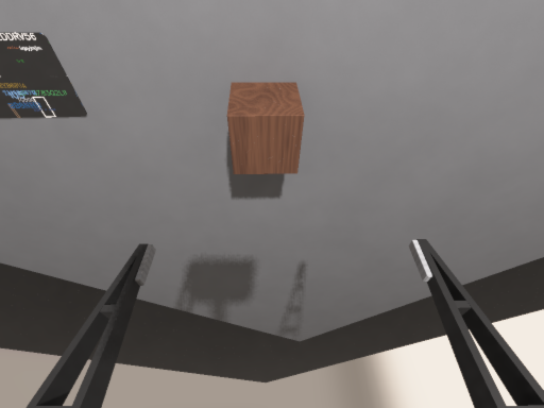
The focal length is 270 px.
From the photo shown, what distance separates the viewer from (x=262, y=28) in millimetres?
165

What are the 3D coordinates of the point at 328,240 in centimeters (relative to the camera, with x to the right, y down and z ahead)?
(6.9, 4.5, 33.3)

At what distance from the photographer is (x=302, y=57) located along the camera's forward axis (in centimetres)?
17.8

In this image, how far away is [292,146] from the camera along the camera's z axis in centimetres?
17.4

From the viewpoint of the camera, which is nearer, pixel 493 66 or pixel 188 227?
pixel 493 66

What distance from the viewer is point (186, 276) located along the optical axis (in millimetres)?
383

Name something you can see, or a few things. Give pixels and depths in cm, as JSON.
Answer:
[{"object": "card", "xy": [34, 79], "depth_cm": 17.9}, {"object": "block", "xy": [265, 126], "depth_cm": 16.3}]

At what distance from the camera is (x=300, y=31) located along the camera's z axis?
16.7cm

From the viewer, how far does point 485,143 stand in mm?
236

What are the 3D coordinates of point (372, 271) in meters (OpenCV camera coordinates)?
(0.146, 0.098, 0.396)

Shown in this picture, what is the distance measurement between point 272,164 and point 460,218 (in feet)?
0.833

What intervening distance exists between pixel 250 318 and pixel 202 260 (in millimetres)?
213

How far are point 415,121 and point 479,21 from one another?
69 millimetres

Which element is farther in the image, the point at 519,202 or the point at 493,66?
the point at 519,202

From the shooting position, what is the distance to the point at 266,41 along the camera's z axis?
0.170 meters

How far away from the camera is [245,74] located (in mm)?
184

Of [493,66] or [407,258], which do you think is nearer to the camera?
[493,66]

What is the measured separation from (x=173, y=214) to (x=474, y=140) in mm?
288
